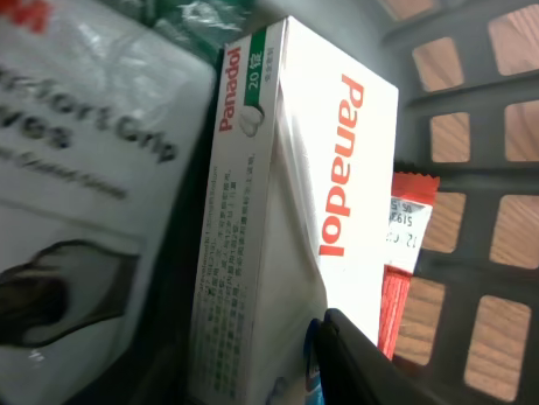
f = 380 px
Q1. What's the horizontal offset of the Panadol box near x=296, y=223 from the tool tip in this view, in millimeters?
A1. 12 millimeters to the right, approximately.

